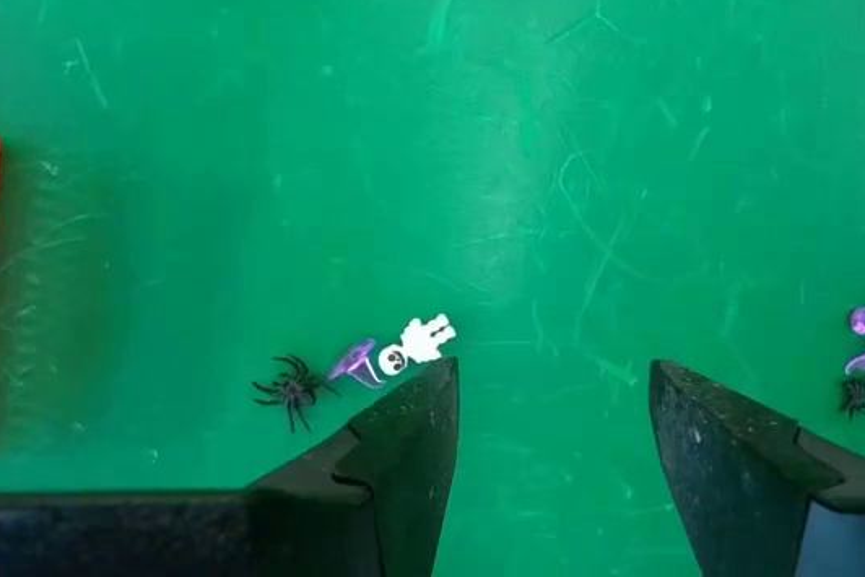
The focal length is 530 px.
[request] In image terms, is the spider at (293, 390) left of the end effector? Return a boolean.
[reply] True
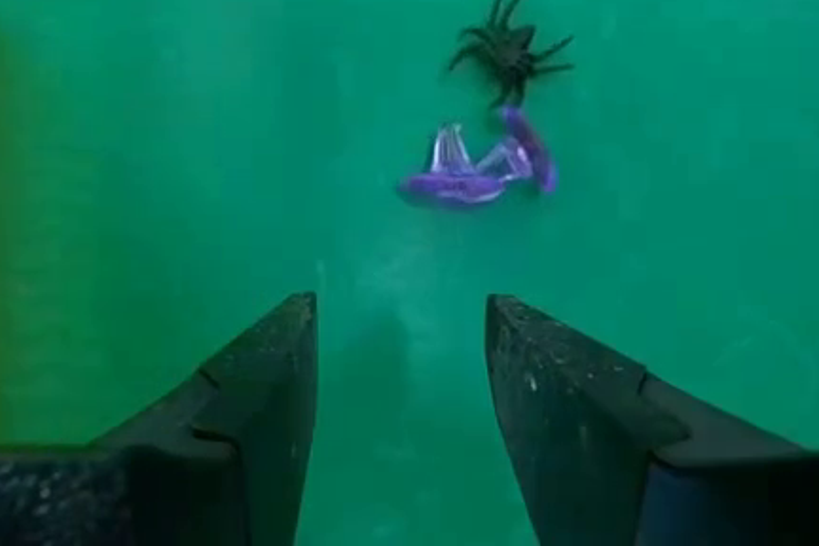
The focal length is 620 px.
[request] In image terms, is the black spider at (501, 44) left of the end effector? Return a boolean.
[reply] False
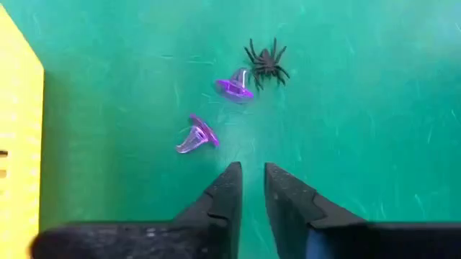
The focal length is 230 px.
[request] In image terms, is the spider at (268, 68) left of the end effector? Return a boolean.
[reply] False
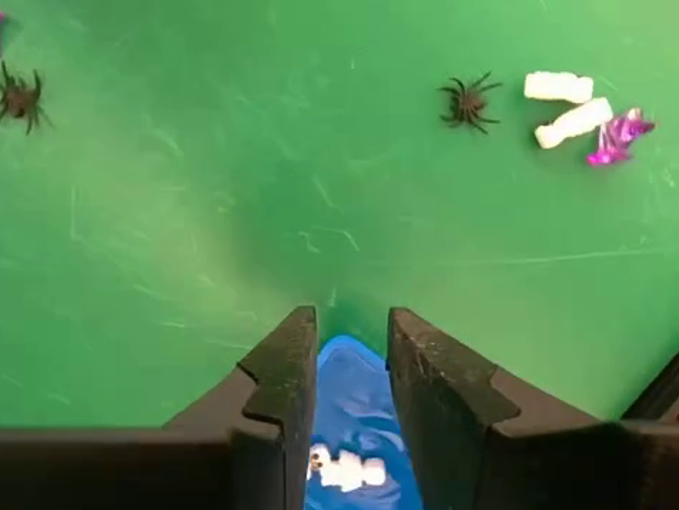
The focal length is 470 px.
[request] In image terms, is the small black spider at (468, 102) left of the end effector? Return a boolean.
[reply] False
